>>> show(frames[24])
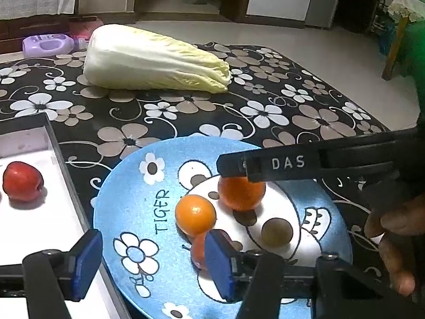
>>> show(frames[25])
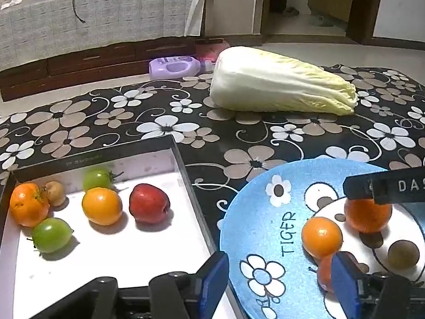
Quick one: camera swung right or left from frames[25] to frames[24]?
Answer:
Right
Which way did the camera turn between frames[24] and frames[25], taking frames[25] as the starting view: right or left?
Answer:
Right
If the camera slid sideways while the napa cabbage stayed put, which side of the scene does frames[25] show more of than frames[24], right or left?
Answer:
Left
